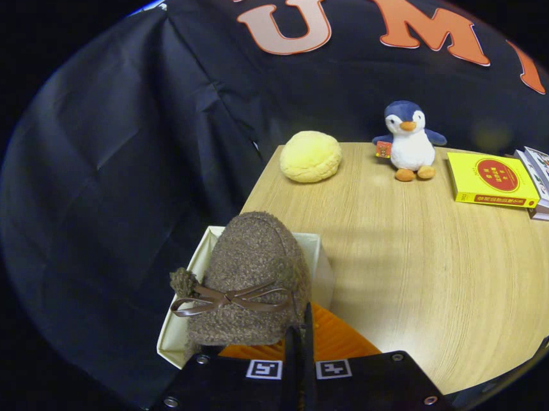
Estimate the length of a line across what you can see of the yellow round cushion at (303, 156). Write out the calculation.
Actual span ≈ 15.6 cm
Edges: (280, 156), (341, 156)
Span in pixels = 341 - 280 = 61 px
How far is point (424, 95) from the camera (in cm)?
45.0
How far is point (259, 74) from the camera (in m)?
0.61
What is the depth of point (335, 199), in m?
0.50
